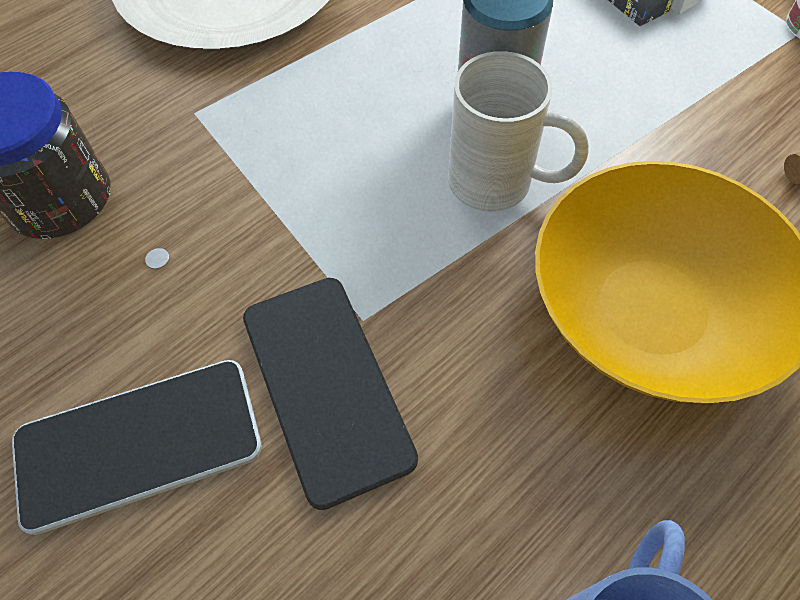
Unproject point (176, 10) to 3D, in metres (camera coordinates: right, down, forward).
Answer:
(-0.220, -0.285, 0.678)

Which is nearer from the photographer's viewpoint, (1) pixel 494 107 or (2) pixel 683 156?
(1) pixel 494 107

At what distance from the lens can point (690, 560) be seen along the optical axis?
1.400 ft

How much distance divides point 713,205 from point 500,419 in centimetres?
22.9

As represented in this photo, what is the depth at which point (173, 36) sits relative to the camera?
642 mm

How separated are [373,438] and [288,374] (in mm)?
76

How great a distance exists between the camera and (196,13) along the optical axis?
26.60 inches

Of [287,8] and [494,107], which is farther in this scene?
[287,8]

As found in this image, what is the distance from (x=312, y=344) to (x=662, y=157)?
0.336m

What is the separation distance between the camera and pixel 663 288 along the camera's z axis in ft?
1.694

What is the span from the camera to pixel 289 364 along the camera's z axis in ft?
1.595

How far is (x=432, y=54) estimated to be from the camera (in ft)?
2.125

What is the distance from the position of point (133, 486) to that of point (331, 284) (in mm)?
193

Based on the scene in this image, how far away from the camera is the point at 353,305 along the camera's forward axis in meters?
0.518

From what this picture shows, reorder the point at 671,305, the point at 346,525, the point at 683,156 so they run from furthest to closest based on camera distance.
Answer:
the point at 683,156 > the point at 671,305 > the point at 346,525

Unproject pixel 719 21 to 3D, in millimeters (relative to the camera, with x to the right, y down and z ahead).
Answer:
(308, -268, 663)

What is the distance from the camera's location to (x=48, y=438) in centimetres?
46.3

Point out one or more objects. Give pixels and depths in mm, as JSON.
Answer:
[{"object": "bowl", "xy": [673, 281], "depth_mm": 519}, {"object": "coin", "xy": [157, 258], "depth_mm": 539}]
